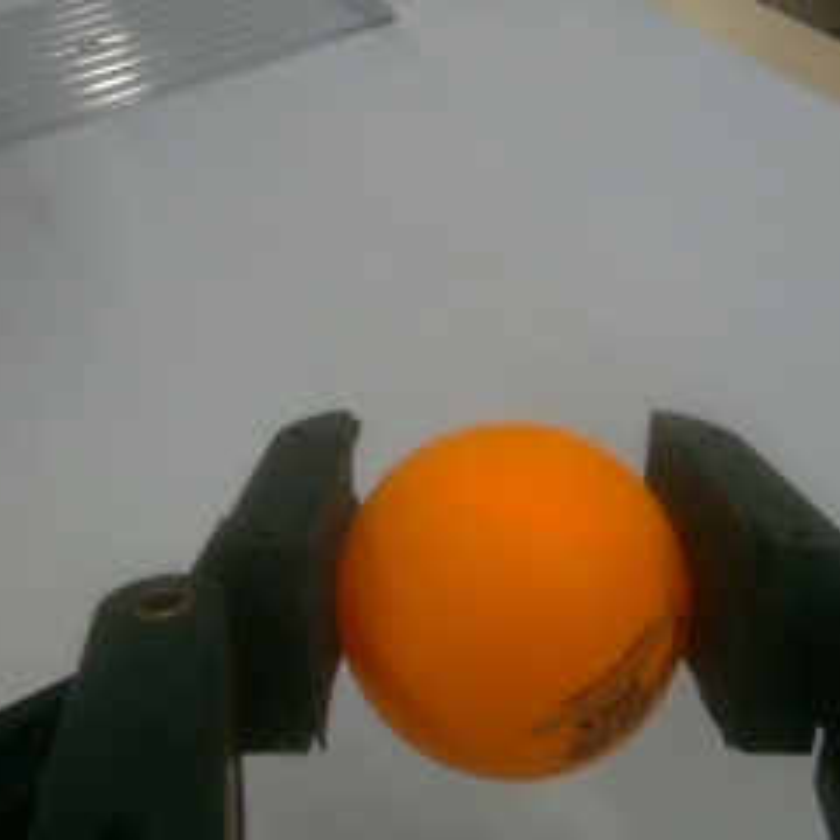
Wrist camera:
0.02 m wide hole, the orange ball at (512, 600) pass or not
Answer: nope
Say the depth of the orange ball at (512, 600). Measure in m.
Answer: It's roughly 0.070 m from the lens.
